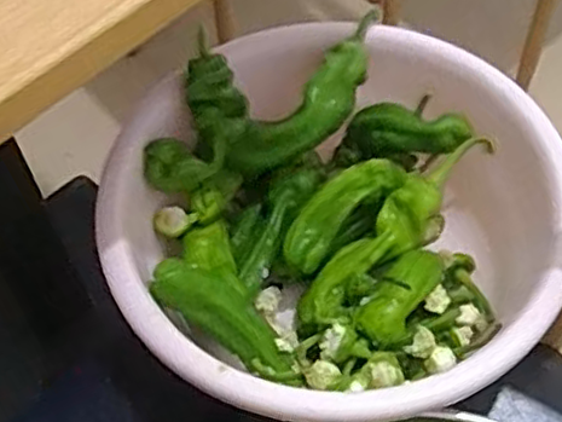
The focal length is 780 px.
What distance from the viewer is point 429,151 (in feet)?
2.14

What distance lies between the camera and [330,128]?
2.064ft

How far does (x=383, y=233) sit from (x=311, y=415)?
18.8cm

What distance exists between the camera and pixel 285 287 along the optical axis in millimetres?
652

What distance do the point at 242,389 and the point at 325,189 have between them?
19.7cm

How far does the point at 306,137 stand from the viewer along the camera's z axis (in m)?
0.63

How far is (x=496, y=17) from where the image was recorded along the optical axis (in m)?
1.64

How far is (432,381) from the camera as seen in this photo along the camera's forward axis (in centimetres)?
47.9

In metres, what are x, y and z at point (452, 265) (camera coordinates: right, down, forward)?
(0.141, 0.045, 0.630)

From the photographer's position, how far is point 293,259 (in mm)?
616

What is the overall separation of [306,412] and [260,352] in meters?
0.08

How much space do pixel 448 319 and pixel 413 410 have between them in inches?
5.10

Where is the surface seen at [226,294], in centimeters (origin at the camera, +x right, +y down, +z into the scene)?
(-3.8, 6.0, 55.4)

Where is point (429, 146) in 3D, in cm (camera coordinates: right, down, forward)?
(12.4, -5.1, 65.2)

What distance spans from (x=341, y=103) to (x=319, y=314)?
16.6 cm

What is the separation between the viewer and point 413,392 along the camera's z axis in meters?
0.48

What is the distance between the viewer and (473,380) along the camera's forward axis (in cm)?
48.1

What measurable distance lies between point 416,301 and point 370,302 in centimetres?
3.4
